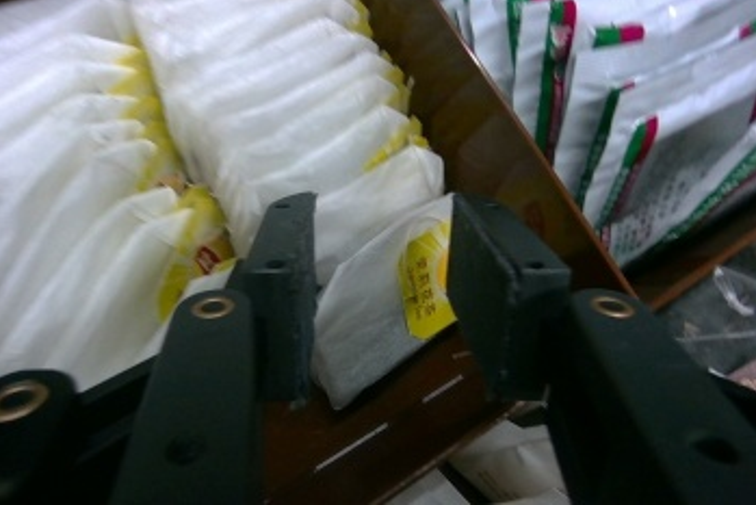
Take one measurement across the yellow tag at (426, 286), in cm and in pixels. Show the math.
True span ≈ 2.7 cm
Edges: (422, 232), (430, 336)
Apparent span = √((430 - 422)² + (336 - 232)²) = 104 px
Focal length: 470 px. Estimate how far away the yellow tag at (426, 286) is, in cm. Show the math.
Distance from the camera = focal length × true span / apparent span = 470 × 2.7 / 104 = 12.2 cm
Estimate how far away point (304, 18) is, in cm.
11.8
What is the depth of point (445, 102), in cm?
12.2
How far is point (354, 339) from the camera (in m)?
0.107
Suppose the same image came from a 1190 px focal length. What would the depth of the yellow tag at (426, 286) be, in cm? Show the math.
Distance from the camera = focal length × true span / apparent span = 1190 × 2.7 / 104 = 30.9 cm
